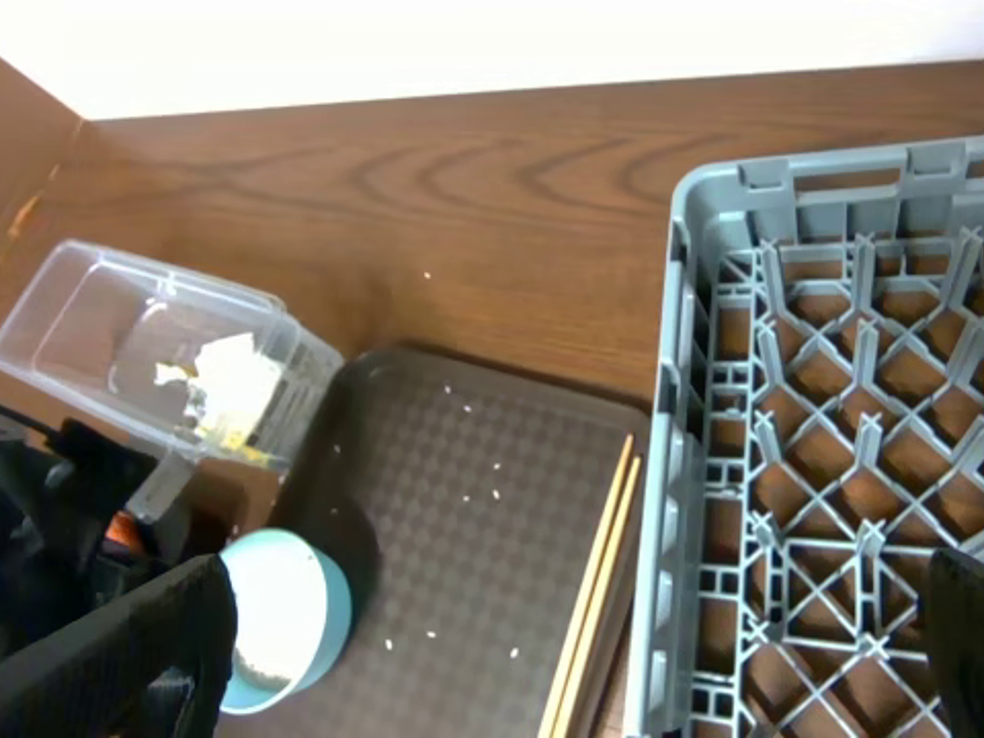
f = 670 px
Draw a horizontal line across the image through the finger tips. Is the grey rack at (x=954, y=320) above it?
Yes
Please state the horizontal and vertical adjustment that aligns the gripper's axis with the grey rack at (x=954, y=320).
Right 232 millimeters, then down 76 millimeters
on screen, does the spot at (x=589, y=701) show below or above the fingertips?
Below
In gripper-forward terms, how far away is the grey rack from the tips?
321 millimeters
